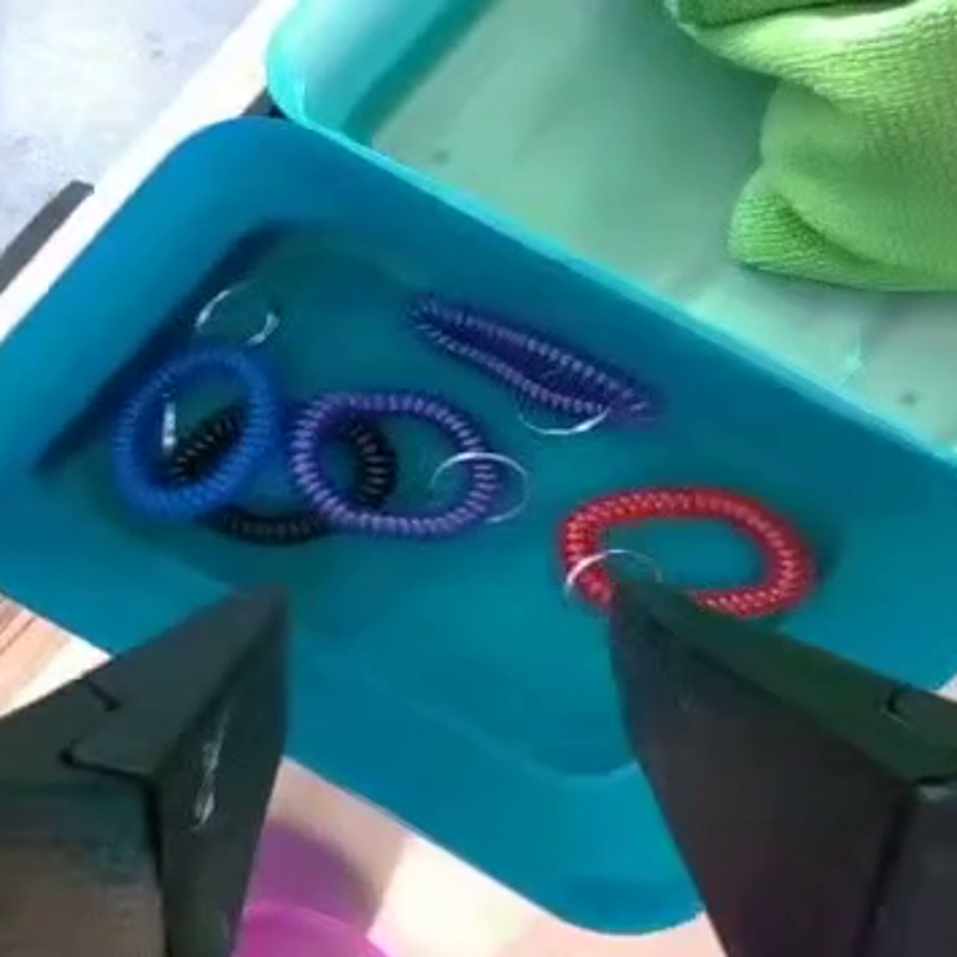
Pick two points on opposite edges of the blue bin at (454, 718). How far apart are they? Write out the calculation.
True size ≈ 12.5 cm
Edges: (326, 774), (609, 284)
Size in the image = √((609 − 326)² + (774 − 284)²) = 566 px
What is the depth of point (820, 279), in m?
0.210
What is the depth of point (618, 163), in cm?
22.1
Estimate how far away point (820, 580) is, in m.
0.217
